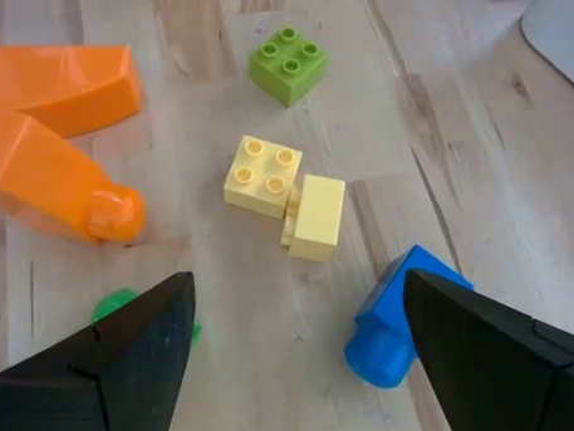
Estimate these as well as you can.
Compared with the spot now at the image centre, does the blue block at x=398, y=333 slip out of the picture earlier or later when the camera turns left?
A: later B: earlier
B
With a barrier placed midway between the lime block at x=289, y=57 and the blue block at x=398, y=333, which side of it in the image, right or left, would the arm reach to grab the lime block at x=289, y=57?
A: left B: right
A
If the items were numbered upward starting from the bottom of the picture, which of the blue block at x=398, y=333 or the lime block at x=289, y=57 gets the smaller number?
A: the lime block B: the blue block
B
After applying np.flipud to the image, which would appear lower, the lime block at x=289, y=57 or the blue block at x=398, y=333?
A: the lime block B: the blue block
A
